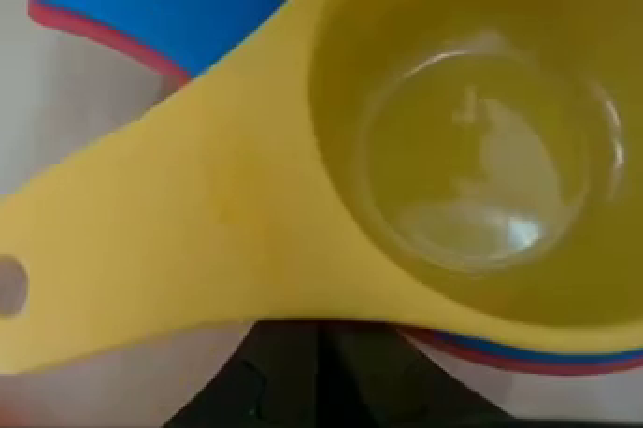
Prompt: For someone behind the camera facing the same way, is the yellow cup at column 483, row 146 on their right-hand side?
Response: Yes.

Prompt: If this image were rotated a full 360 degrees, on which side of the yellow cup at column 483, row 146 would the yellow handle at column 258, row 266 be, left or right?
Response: Left.

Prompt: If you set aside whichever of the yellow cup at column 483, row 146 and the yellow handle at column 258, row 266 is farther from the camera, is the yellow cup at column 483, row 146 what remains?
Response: No.

